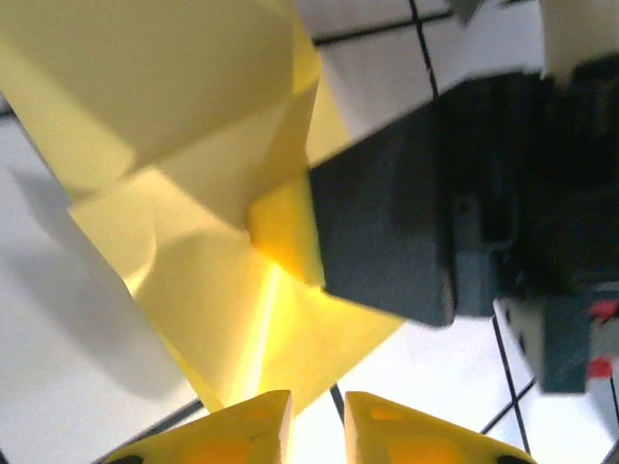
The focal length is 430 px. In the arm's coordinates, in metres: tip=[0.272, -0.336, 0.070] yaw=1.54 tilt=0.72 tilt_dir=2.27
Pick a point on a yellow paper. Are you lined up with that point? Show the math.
Yellow paper: pixel (168, 111)
Where the gripper would land if lowered straight down: (220, 356)
Offset right in the image ≈ -0.018 m
Offset up in the image ≈ 0.078 m
Image right, in the arm's axes = (cos(yaw), sin(yaw)) = (cos(1.54), sin(1.54)) = (0.031, 1.000)
Image up, in the arm's axes = (-sin(yaw), cos(yaw)) = (-1.000, 0.031)
Move = offset right × image right + offset up × image up = -0.018 × (0.031, 1.000) + 0.078 × (-1.000, 0.031) = (-0.079, -0.016) m
Goal = tip + move = (0.272, -0.336) + (-0.079, -0.016) = (0.193, -0.352) m
Distance to move = √((-0.079)² + (-0.016)²) = 0.081 m
Lined up (within 0.02 m)? 0.081 ≥ 0.02, so no
